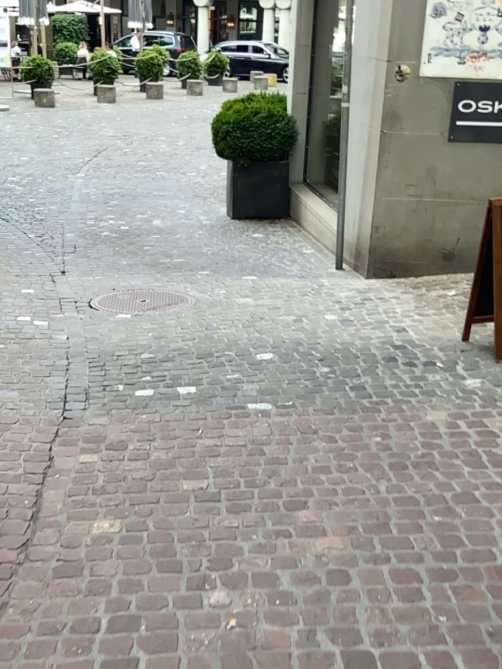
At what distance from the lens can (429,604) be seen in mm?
2595

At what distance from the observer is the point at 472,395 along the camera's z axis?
172 inches

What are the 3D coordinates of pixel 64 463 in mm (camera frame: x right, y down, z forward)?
(-753, 524, 3614)

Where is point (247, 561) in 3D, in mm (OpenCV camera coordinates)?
(-12, 730, 2855)

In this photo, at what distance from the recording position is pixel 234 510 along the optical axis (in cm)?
321

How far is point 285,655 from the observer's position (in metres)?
2.37

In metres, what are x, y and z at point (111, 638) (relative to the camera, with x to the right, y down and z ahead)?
(-0.39, 0.84, 2.45)

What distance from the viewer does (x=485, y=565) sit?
2801 mm

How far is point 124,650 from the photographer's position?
239cm

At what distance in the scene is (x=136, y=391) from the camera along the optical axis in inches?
175

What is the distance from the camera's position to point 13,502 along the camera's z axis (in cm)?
326

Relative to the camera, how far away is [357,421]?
13.3 feet
